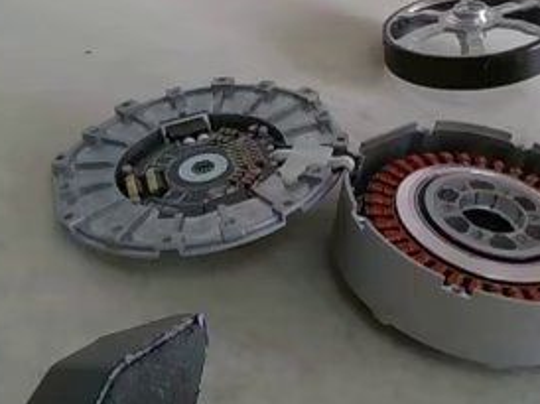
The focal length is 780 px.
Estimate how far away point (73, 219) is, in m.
0.221
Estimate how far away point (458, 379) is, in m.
0.212
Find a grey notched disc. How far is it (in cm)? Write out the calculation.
Location: (178, 176)
Edge pixels: (55, 202), (343, 135)
Span in the image = √((343 - 55)² + (202 - 135)²) = 296 px
Actual span ≈ 8.9 cm
Distance from the camera = focal length × actual span / span in the image = 780 × 8.9 / 296 = 23.5 cm
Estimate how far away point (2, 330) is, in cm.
19.2
